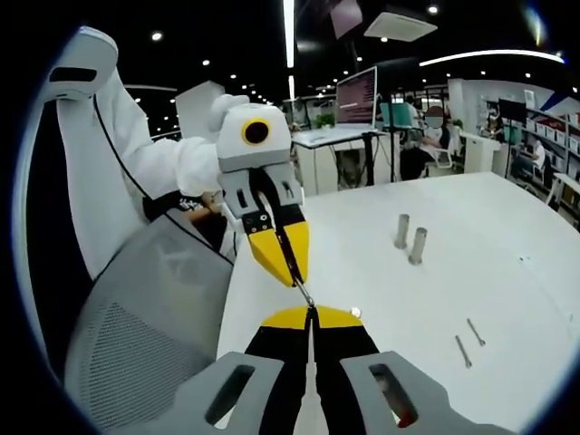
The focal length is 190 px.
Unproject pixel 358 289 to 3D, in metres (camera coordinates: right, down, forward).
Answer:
(0.085, 0.102, 0.272)

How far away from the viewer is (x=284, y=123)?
167mm

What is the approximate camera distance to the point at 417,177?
6.763 ft

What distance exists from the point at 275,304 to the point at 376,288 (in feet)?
0.512

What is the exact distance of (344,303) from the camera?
25.4cm

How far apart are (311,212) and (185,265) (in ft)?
1.116

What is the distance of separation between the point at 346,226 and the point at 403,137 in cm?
237.4

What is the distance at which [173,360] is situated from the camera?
16.6 centimetres

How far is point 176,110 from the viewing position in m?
3.816

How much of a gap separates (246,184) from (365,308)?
0.724ft

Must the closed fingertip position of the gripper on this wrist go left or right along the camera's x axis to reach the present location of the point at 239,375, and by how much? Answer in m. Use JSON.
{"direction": "left", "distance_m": 0.025}

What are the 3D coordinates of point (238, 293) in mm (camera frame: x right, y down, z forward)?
(-109, 122, 301)

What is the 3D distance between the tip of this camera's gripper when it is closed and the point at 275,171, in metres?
0.137

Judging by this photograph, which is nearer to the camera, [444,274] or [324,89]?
[444,274]

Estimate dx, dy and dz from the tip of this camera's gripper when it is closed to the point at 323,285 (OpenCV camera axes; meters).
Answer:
(0.028, 0.039, 0.165)

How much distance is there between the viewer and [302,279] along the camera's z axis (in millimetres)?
134

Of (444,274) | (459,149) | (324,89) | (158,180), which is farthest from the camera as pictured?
(324,89)

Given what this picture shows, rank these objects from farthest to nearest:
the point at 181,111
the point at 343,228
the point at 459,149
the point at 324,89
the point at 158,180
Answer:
1. the point at 324,89
2. the point at 181,111
3. the point at 459,149
4. the point at 343,228
5. the point at 158,180

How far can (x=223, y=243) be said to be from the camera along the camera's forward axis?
0.915 m

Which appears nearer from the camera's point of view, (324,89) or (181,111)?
(181,111)

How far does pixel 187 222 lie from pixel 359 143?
1.914 m

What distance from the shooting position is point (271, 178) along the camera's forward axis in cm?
18.8

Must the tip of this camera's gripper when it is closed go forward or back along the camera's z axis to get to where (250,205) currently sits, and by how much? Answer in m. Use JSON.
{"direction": "forward", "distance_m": 0.038}

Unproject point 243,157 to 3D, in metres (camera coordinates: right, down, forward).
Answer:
(-0.057, -0.063, 0.173)

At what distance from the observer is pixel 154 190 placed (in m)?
0.291

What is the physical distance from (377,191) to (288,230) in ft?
1.617

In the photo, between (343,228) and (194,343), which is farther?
(343,228)
